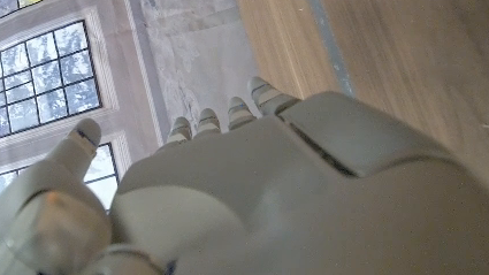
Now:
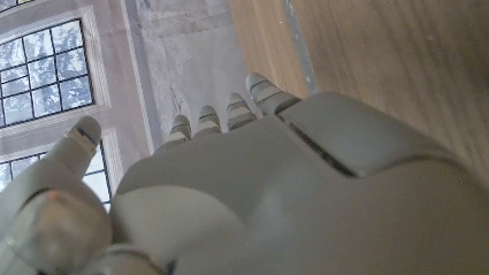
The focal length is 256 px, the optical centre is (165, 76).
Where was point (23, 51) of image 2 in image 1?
[26, 56]
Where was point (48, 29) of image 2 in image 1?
[51, 32]
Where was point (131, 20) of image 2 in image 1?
[136, 19]
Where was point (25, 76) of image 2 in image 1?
[30, 82]
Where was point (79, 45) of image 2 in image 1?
[84, 47]
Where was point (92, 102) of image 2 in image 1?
[99, 106]
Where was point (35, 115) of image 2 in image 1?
[41, 121]
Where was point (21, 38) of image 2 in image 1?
[24, 43]
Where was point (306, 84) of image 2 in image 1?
[334, 73]
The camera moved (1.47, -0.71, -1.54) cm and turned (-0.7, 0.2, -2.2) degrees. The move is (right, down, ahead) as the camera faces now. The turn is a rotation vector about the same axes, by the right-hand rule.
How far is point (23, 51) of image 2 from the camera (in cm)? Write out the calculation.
Match in image 1: (26, 56)
Lens distortion: small
Corrected for the turn = (26, 56) rotated by (0.7, -0.2, 2.2) degrees = (26, 47)
Disparity in y = 47 − 51 = -4 px, too small to triangulate
Estimated depth ≈ 55.7 cm
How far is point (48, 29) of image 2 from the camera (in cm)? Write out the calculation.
Match in image 1: (51, 32)
Lens distortion: small
Corrected for the turn = (51, 32) rotated by (0.7, -0.2, 2.2) degrees = (52, 24)
Disparity in y = 24 − 29 = -5 px, too small to triangulate
Estimated depth ≈ 54.9 cm
